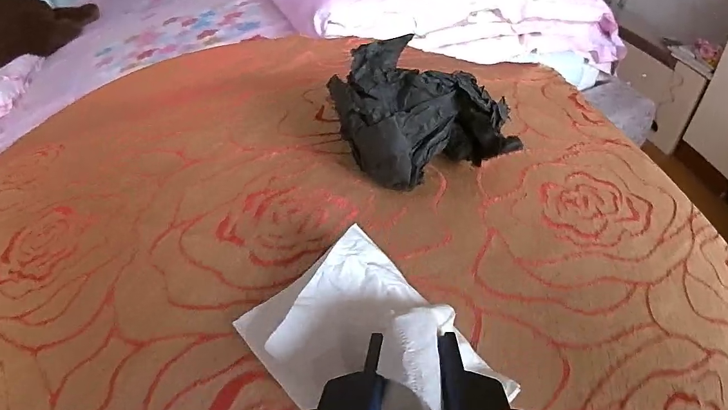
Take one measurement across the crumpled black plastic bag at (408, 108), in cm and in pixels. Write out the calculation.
Real size ≈ 7.0 cm
Edge pixels: (340, 134), (479, 83)
Apparent size = √((479 - 340)² + (134 - 83)²) = 148 px
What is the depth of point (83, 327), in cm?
12.6
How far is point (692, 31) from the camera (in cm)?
129.1
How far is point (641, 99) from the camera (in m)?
1.01
